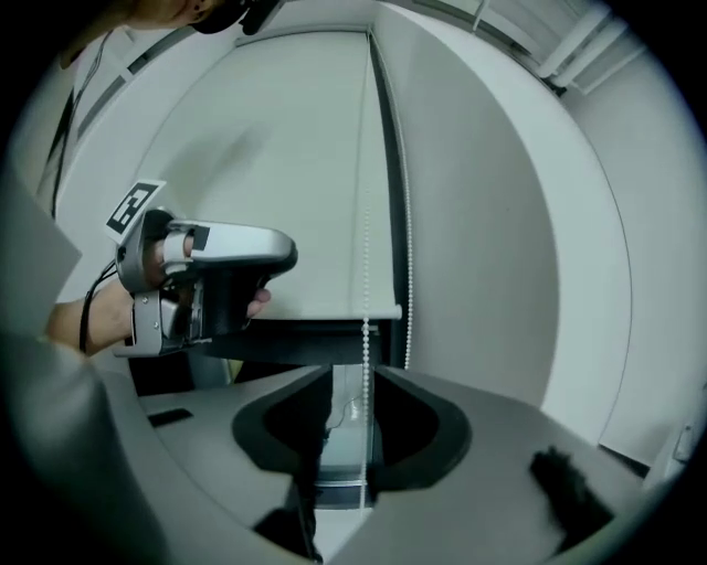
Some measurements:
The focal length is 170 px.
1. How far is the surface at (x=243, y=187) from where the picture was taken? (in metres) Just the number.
0.293
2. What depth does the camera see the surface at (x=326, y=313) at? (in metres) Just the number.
0.264
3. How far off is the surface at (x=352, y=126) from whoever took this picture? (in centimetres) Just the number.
31.0
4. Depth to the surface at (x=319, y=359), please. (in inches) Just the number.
10.9
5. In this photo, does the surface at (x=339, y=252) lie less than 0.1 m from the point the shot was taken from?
Nope.
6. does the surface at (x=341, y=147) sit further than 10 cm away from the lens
Yep.
